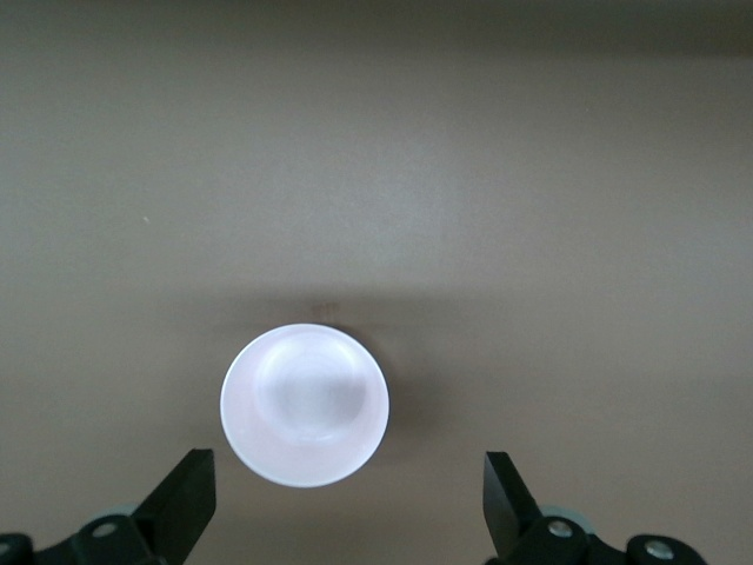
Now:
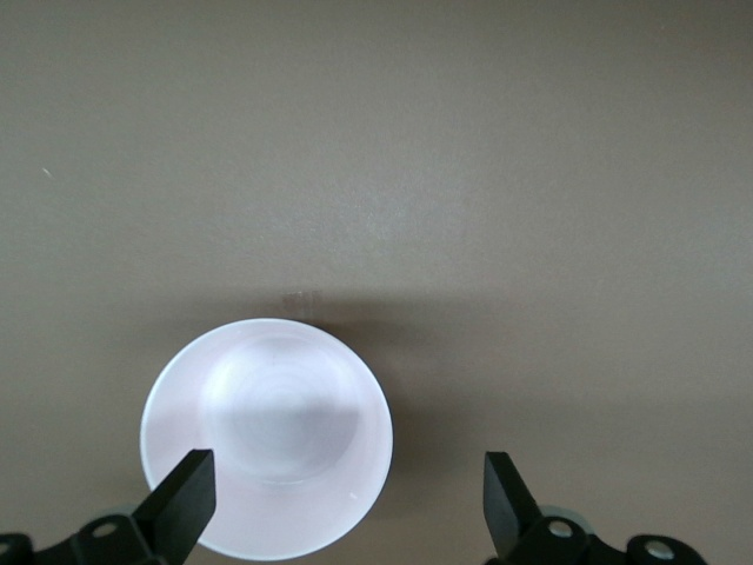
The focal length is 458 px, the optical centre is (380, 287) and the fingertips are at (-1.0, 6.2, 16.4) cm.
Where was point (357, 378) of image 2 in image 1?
[365, 365]
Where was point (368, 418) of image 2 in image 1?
[372, 394]
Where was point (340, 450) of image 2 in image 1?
[352, 415]
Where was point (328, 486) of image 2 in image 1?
[344, 440]
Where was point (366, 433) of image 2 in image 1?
[371, 404]
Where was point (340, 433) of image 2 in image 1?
[352, 404]
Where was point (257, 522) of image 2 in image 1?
[292, 461]
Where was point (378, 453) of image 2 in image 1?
[379, 417]
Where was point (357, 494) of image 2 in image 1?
[364, 446]
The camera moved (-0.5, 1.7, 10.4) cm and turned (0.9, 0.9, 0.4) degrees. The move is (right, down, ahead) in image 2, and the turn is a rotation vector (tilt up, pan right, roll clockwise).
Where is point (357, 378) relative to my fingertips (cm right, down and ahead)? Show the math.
In image 1: (365, 365)
Lens distortion: small
Without the rotation = (365, 365) rotated by (-0.9, -0.9, -0.4) degrees = (358, 373)
Parallax in y = 373 - 378 = -5 px, too small to triangulate
Depth by eye ≈ 25.0 cm
Right of the camera = (x - centre x) * depth / focal length = (357 - 380) * 25.0 / 458 = -1.3 cm
Down from the camera = (y - centre y) * depth / focal length = (378 - 287) * 25.0 / 458 = 5.0 cm
From the fingertips = (right, down, depth) - fingertips = (-1.3, 5.0, 25.0) - (-1.0, 6.2, 16.4) = (-0.3, -1.2, 8.6) cm
Would the fingertips close on that exact spot? no
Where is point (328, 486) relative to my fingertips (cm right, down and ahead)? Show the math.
In image 1: (344, 440)
Lens distortion: small
Without the rotation = (344, 440) rotated by (-0.9, -0.9, -0.4) degrees = (338, 449)
Parallax in y = 449 - 486 = -37 px
Pixels from centre = 449 - 287 = 162 px
Depth = (focal length * move down - pixels from centre * move ahead) / parallax = (458 * 1.7 - 162 * 10.4) / (-37) = (778.6 - 1684.8) / (-37) = -906.2 / (-37) = 24.5 cm
Right of the camera = (x - centre x) * depth / focal length = (328 - 380) * 24.5 / 458 = -2.8 cm
Down from the camera = (y - centre y) * depth / focal length = (486 - 287) * 24.5 / 458 = 10.6 cm
From the fingertips = (right, down, depth) - fingertips = (-2.8, 10.6, 24.5) - (-1.0, 6.2, 16.4) = (-1.8, 4.4, 8.1) cm
Would the fingertips close on that exact spot? no
